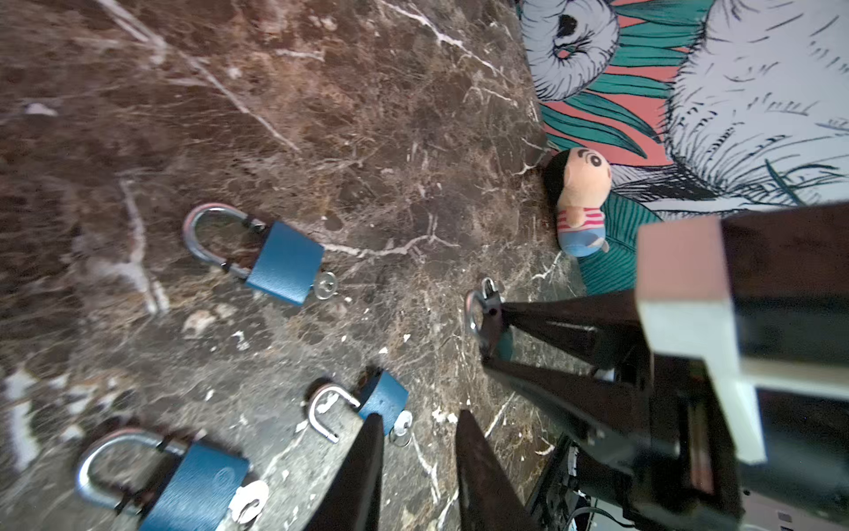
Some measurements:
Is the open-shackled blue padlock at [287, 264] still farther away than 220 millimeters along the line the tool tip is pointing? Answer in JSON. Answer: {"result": false}
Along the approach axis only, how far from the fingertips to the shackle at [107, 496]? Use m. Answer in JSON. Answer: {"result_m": 0.019}
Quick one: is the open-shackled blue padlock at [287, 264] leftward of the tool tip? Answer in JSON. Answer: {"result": true}
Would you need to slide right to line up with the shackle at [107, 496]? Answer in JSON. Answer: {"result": false}
